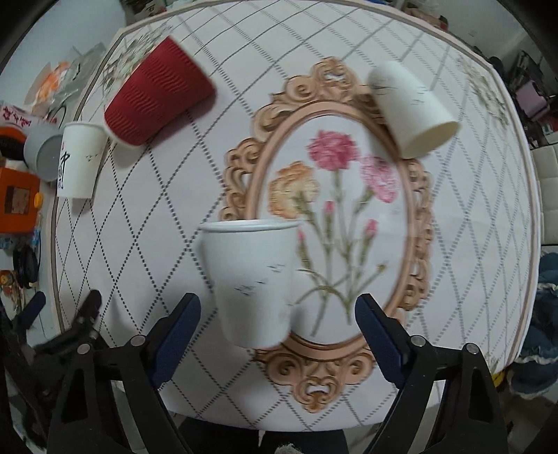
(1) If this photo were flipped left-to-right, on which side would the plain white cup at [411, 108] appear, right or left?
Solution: left
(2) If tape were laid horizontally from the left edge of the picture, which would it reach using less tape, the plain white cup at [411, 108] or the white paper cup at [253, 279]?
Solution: the white paper cup
